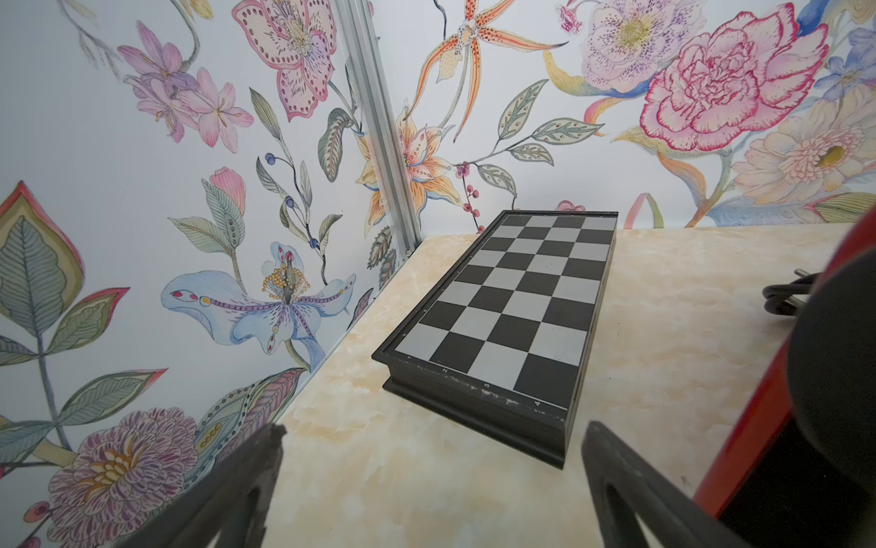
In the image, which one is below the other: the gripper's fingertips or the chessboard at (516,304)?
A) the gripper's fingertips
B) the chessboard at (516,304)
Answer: A) the gripper's fingertips
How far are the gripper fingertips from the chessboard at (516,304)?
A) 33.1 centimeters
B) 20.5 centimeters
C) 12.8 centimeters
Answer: B) 20.5 centimeters
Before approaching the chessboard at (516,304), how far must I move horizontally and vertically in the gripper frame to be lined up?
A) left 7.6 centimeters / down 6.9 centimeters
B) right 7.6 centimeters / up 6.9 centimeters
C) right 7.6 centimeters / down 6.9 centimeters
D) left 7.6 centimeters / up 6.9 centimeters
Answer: C) right 7.6 centimeters / down 6.9 centimeters
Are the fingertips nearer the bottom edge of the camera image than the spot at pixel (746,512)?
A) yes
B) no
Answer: B) no
